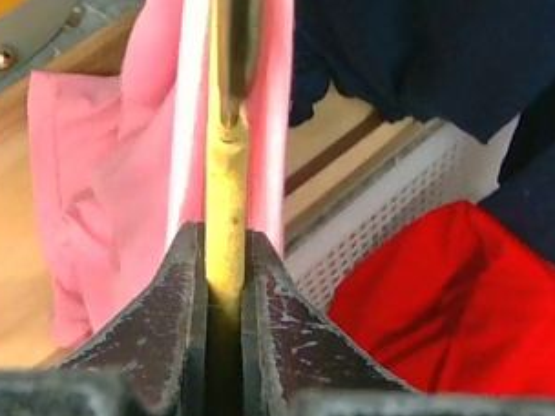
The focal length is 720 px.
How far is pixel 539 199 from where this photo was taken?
1.304 ft

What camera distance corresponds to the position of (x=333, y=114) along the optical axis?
63.0 centimetres

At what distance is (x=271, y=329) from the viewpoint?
9.2 cm

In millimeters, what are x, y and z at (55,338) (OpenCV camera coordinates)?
(-174, 102, 559)

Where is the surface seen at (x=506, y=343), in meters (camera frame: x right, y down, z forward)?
(0.144, 0.085, 0.466)

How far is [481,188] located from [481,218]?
12.1cm

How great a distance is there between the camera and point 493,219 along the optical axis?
0.475 m

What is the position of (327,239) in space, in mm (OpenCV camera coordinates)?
(34, 21, 498)

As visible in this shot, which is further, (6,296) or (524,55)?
(6,296)

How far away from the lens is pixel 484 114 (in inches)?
16.47

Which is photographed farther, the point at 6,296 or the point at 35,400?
the point at 6,296

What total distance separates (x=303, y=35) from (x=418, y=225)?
0.179m

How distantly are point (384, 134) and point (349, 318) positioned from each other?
15.3cm

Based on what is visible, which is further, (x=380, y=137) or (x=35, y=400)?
(x=380, y=137)

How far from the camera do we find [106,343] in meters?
0.088

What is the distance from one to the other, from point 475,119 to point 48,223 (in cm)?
35.4

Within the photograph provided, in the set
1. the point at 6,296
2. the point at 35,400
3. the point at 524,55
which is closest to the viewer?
the point at 35,400

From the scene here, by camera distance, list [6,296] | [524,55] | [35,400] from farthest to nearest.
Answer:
[6,296]
[524,55]
[35,400]

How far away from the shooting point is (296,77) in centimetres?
61.5

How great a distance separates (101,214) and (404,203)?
0.781 feet

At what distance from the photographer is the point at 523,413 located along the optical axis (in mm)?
37

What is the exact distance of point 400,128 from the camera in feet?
1.897

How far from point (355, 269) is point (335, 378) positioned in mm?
463
